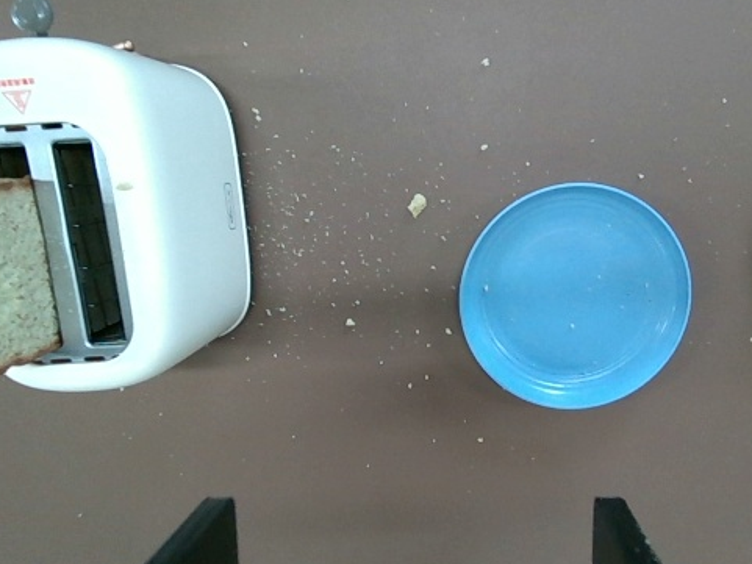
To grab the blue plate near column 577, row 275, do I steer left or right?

Right.

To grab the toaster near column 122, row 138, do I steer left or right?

Left.

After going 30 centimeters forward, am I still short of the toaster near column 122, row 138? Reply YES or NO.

NO.

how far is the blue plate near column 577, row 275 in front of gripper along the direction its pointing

Around 370 millimeters.

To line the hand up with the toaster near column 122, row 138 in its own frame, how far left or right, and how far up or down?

Left by 188 millimeters and up by 130 millimeters.

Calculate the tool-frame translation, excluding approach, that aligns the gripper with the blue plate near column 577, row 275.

Right by 116 millimeters and up by 35 millimeters.

